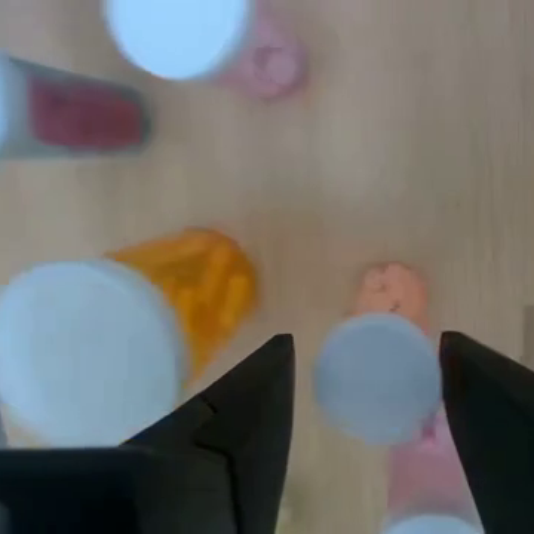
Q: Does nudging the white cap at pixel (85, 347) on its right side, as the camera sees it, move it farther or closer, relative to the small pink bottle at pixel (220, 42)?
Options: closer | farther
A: farther
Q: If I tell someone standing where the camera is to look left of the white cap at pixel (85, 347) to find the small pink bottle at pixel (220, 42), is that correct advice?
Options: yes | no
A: no
